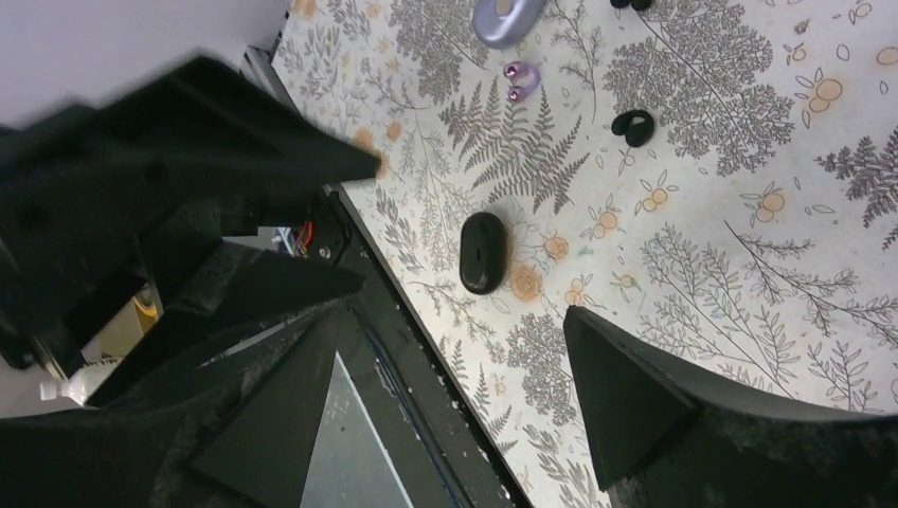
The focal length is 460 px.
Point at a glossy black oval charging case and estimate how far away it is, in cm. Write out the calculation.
Location: (484, 235)
Endpoints: (479, 294), (486, 212)
Apparent span = √((486 - 479)² + (294 - 212)²) = 82 px
Real span ≈ 6.6 cm
Depth = focal length × real span / apparent span = 460 × 6.6 / 82 = 37.0 cm
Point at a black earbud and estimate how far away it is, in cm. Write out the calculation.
Location: (634, 124)
Endpoints: (620, 115), (649, 138)
Apparent span = √((649 - 620)² + (138 - 115)²) = 37 px
Real span ≈ 2.4 cm
Depth = focal length × real span / apparent span = 460 × 2.4 / 37 = 29.8 cm
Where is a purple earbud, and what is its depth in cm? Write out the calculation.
Location: (516, 69)
Endpoints: (519, 61), (526, 98)
Apparent span = √((526 - 519)² + (98 - 61)²) = 38 px
Real span ≈ 2.7 cm
Depth = focal length × real span / apparent span = 460 × 2.7 / 38 = 32.7 cm
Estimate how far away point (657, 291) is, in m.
0.291
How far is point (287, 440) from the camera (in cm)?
10.5
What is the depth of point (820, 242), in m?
0.235
